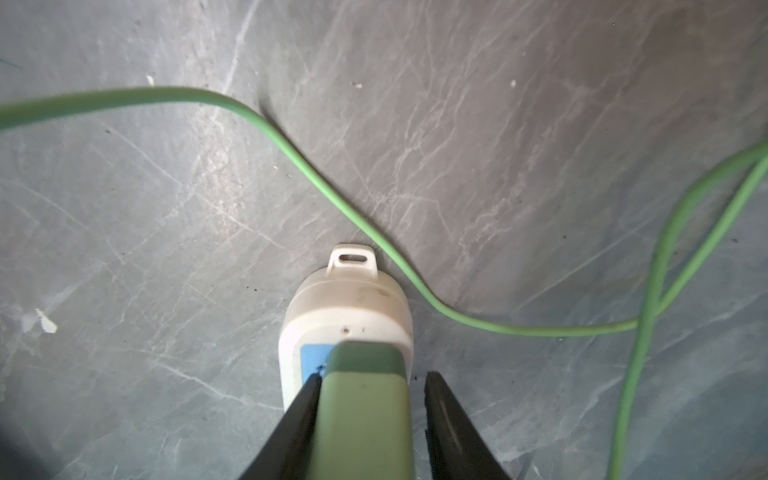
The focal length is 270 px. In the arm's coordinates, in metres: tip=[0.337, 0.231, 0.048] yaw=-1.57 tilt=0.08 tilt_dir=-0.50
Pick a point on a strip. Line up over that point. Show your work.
Strip: pixel (345, 307)
Spot straight below the gripper: (374, 316)
Error right in the picture ≈ -0.011 m
Error up in the picture ≈ 0.026 m
Picture right, in the arm's axes = (cos(yaw), sin(yaw)) = (cos(-1.57), sin(-1.57)) = (0.001, -1.000)
Picture up, in the arm's axes = (-sin(yaw), cos(yaw)) = (1.000, 0.001)
Move = error right · picture right + error up · picture up = -0.011 · (0.001, -1.000) + 0.026 · (1.000, 0.001) = (0.026, 0.011) m
New position = tip + move = (0.337, 0.231) + (0.026, 0.011) = (0.363, 0.242) m
Length of the move = √(0.026² + 0.011²) = 0.028 m
Lined up before the move (within 0.02 m)? 0.028 ≥ 0.02, so no
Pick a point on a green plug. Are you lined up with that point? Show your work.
Green plug: pixel (363, 415)
Spot straight below the gripper: (374, 316)
Error right in the picture ≈ -0.005 m
Error up in the picture ≈ 0.013 m (measured in the arm's xy plane; from this camera angle, the point appears below the landing spot)
Picture right, in the arm's axes = (cos(yaw), sin(yaw)) = (cos(-1.57), sin(-1.57)) = (0.001, -1.000)
Picture up, in the arm's axes = (-sin(yaw), cos(yaw)) = (1.000, 0.001)
Move = error right · picture right + error up · picture up = -0.005 · (0.001, -1.000) + 0.013 · (1.000, 0.001) = (0.013, 0.005) m
New position = tip + move = (0.337, 0.231) + (0.013, 0.005) = (0.350, 0.236) m
Length of the move = √(0.013² + 0.005²) = 0.014 m
Lined up (within 0.02 m)? 0.014 < 0.02, so yes
